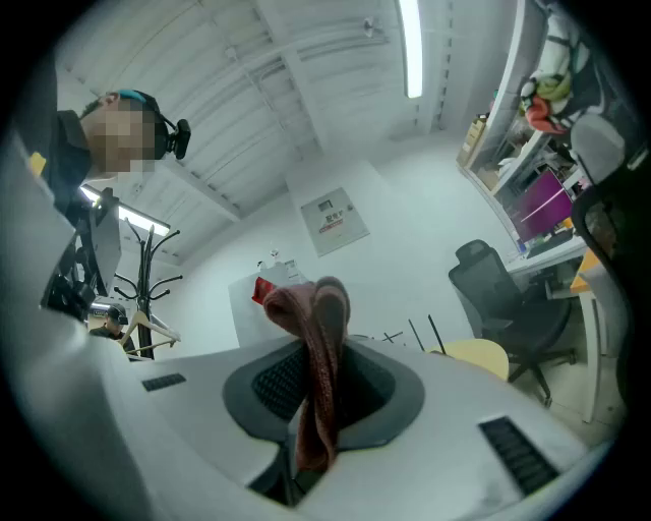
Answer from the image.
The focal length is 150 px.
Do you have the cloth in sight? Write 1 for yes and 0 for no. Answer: 1
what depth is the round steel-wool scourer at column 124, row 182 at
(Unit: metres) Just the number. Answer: not in the image
